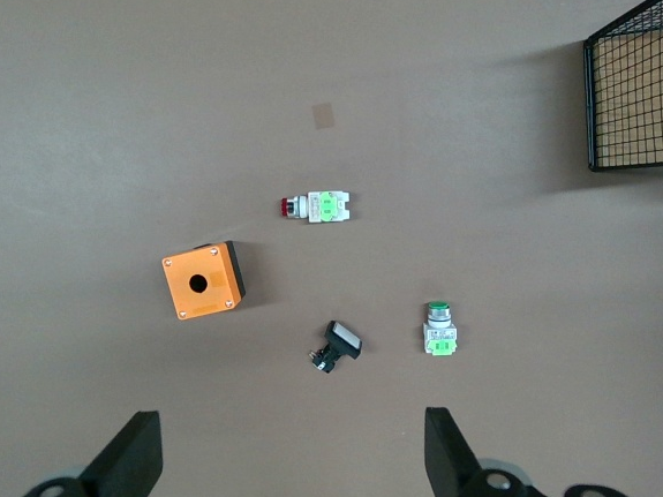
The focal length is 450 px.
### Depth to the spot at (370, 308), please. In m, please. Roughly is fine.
roughly 0.58 m

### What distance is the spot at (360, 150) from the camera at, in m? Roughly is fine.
roughly 0.56 m

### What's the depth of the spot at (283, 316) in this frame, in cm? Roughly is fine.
roughly 59 cm

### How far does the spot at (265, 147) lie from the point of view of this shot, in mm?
roughly 558 mm

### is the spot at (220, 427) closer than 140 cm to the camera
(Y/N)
Y

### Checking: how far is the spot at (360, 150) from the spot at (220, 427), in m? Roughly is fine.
roughly 0.42 m

